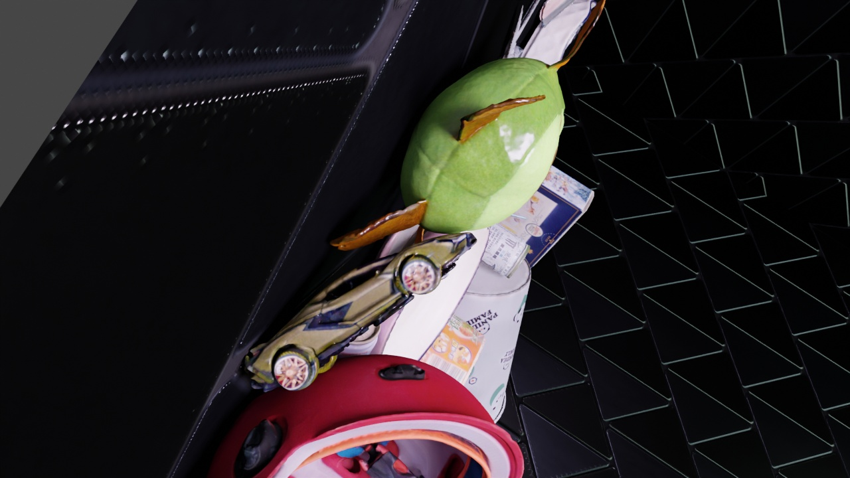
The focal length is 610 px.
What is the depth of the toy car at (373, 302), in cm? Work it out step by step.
Edges: (256, 388), (460, 233)
Physical size ≈ 15.4 cm
Size in the image = √((460 - 256)² + (388 - 233)²) = 256 px
Distance = focal length · physical size / size in the image = 610 · 15.4 / 256 = 36.7 cm
